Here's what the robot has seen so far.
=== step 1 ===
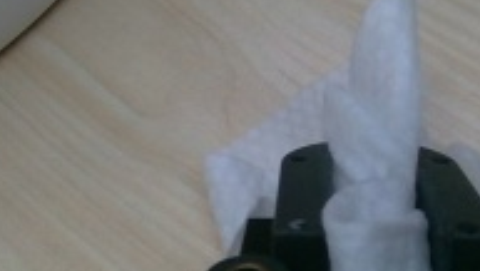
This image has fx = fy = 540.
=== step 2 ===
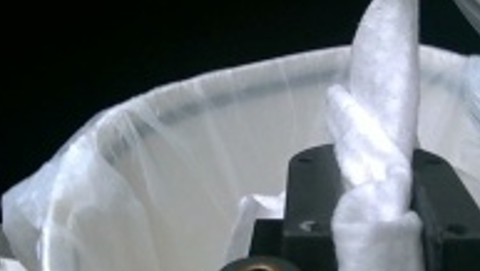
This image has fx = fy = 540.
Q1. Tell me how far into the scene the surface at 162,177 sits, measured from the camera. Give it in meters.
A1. Its depth is about 0.288 m.

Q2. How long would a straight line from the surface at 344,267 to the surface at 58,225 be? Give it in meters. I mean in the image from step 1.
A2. I'd say 0.075 m.

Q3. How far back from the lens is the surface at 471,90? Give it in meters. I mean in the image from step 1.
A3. 0.125 m or so.

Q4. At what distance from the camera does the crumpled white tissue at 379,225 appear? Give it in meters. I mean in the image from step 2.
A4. The camera is 0.076 m from the crumpled white tissue at 379,225.

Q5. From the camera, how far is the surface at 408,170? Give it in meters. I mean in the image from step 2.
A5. Somewhere near 0.092 m.

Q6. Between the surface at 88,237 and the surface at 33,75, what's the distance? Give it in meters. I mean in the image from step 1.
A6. It's about 0.050 m.

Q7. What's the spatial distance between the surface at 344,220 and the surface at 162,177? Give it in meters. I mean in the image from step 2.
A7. Looks like 0.215 m.

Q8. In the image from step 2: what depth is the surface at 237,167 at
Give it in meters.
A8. Estimated at 0.304 m.

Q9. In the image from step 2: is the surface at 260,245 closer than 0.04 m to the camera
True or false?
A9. False

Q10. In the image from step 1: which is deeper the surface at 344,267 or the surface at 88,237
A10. the surface at 88,237

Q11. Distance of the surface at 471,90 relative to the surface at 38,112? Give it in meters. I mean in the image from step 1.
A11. 0.107 m

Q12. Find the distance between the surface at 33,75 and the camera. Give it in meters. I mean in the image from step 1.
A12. The camera is 0.149 m from the surface at 33,75.

